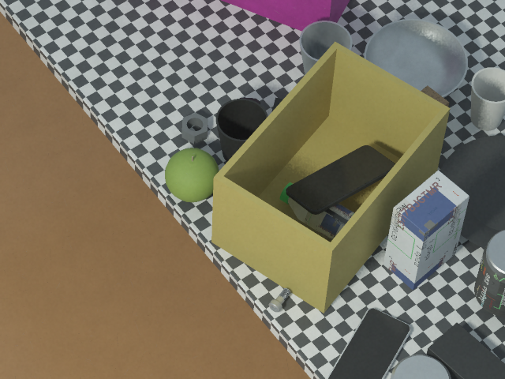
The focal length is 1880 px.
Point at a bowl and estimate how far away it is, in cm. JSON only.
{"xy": [419, 54], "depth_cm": 295.5}
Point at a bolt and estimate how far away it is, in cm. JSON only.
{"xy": [279, 301], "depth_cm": 268.7}
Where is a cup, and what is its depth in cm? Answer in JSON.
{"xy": [488, 98], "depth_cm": 289.1}
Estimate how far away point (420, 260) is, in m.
2.658
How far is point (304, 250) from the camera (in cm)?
260.1
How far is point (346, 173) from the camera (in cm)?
275.8
